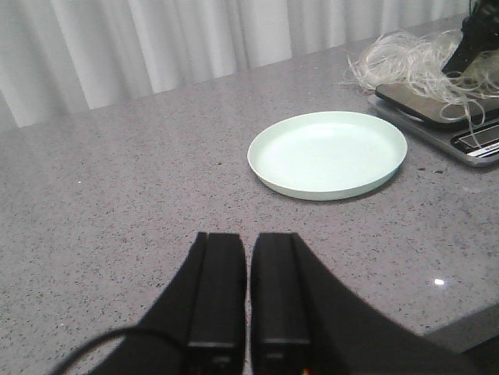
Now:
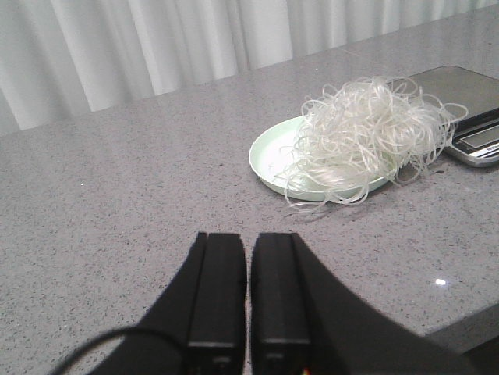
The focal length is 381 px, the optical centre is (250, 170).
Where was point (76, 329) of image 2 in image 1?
[72, 327]
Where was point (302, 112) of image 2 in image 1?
[302, 111]
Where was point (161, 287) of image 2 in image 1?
[158, 286]
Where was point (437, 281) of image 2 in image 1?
[435, 281]
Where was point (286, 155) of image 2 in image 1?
[286, 154]
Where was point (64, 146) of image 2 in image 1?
[62, 144]
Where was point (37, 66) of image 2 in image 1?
[35, 63]
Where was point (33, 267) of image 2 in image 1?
[29, 265]
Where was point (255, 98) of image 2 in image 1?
[254, 96]
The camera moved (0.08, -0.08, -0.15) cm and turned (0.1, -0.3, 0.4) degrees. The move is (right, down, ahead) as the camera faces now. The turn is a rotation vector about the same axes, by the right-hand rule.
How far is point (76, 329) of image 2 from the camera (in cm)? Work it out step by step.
In image 1: (72, 327)
Lens distortion: small
Without the rotation = (72, 327) rotated by (-0.1, 0.3, -0.4) degrees = (75, 329)
Parallax in x = 75 − 76 = -1 px, too small to triangulate
Estimated depth ≈ 31.9 cm
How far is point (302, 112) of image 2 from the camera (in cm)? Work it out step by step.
In image 1: (302, 111)
Lens distortion: small
Without the rotation = (302, 111) rotated by (-0.1, 0.3, -0.4) degrees = (304, 111)
Parallax in x = 304 − 302 = 2 px, too small to triangulate
Estimated depth ≈ 59.7 cm
